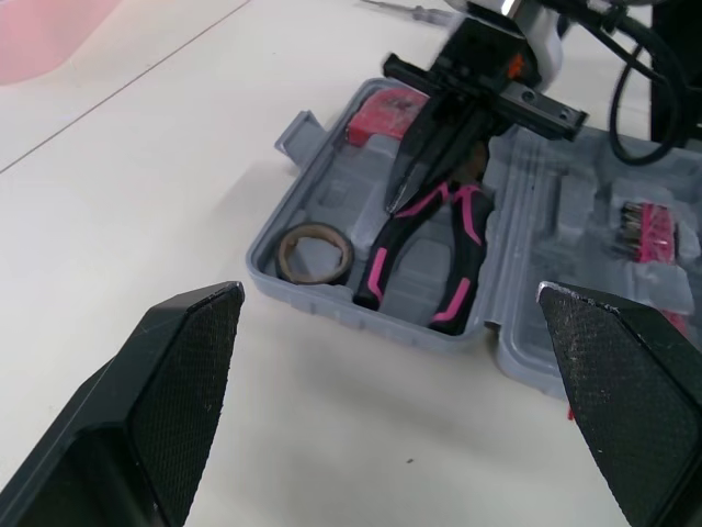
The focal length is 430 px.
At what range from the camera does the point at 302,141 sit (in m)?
0.271

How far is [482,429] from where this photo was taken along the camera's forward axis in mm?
186

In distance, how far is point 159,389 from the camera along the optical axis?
0.204ft

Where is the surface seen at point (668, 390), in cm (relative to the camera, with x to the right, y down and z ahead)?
(4.6, 1.9, 6.1)

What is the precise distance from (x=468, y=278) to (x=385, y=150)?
0.110 metres

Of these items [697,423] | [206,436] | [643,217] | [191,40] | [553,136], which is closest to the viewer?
[697,423]

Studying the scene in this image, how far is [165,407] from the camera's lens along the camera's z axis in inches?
2.51

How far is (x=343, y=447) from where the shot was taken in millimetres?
180

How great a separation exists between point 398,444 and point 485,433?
38 mm

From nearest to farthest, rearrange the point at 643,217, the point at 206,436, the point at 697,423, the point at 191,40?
1. the point at 697,423
2. the point at 206,436
3. the point at 643,217
4. the point at 191,40

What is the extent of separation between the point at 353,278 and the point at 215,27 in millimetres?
325

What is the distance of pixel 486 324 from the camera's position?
0.684 ft

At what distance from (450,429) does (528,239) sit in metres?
0.110

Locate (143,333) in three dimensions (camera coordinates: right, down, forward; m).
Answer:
(-0.033, 0.012, 0.069)

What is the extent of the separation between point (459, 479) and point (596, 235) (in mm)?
165

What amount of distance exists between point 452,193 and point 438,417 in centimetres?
13.2

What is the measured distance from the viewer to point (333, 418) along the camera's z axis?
0.186 m

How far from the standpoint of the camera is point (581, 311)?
3.33 inches

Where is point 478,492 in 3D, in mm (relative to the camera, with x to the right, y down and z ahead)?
(52, 92, 171)

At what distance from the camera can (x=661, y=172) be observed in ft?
0.940

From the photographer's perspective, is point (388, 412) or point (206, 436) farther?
point (388, 412)

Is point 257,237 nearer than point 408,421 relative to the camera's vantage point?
No

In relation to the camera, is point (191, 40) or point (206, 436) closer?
point (206, 436)
